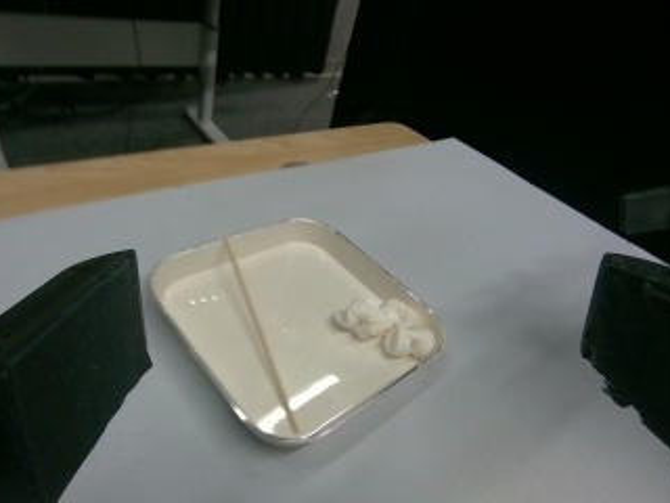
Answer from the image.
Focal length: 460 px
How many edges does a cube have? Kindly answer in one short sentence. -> A cube has twelve edges.
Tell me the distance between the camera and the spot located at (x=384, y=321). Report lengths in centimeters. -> Roughly 29.5 cm.
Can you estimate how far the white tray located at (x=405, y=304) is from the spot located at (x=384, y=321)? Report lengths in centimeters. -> Estimated: 2.8 cm.
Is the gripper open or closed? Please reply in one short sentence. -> The gripper is open.
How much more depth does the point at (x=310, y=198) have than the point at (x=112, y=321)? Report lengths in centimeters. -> The point at (x=310, y=198) sits 34.5 cm further back.
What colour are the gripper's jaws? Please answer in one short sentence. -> The gripper's jaws are black.
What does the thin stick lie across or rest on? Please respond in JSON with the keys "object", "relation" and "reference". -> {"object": "thin stick", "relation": "on", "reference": "shallow dish"}
